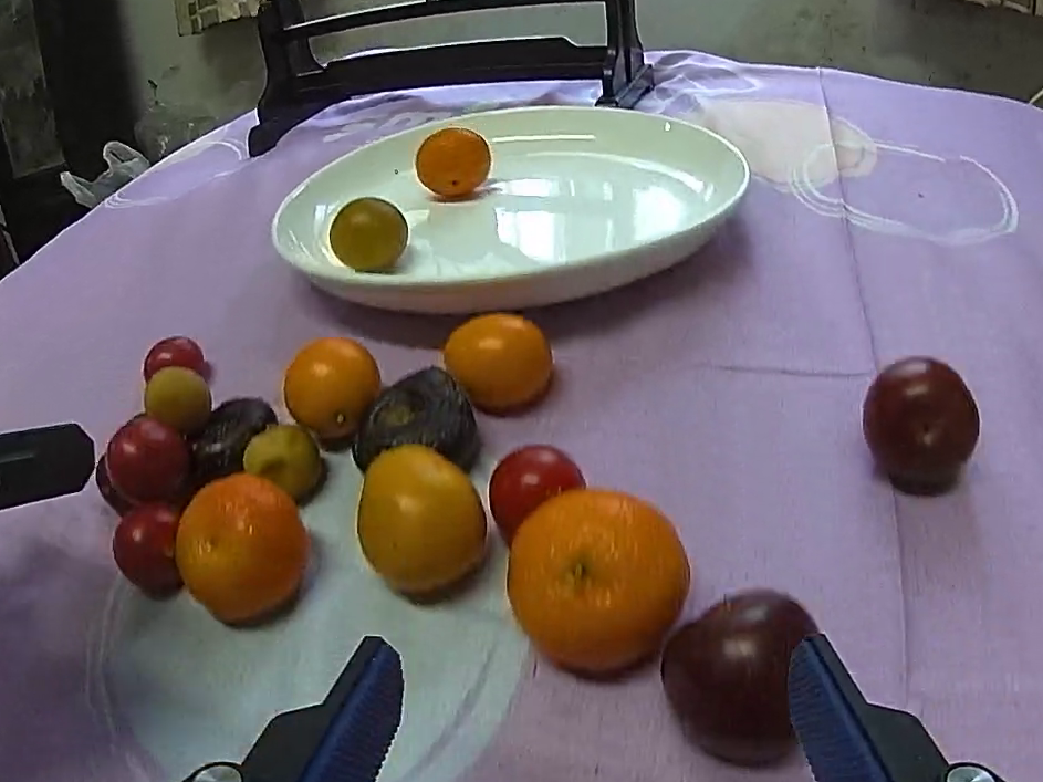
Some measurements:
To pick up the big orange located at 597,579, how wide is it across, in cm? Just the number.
4.4
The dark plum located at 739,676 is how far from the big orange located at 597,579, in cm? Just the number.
3.9
